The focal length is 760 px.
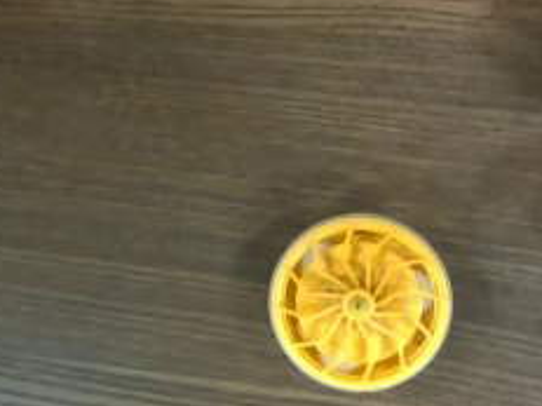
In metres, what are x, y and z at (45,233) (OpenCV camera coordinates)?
(-0.079, 0.011, 0.258)

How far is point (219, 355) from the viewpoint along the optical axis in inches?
9.83

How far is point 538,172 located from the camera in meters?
0.25

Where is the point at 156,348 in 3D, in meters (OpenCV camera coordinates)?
(-0.039, 0.049, 0.252)

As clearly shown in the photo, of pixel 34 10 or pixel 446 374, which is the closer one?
pixel 446 374

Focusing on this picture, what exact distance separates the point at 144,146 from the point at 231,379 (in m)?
0.08

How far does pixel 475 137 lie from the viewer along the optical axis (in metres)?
0.25

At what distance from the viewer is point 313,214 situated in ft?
0.82

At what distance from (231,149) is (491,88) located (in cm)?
8.3

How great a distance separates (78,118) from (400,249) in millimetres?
117

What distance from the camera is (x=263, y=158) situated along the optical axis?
0.831 feet

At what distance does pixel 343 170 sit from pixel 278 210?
24mm

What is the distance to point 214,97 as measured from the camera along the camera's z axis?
0.26m

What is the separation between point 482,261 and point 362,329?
0.05 meters

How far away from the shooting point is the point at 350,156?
251 mm

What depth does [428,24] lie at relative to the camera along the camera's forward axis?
25.2 cm

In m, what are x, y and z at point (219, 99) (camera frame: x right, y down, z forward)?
(-0.018, -0.034, 0.256)

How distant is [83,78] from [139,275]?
0.233ft

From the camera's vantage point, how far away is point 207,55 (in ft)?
0.84
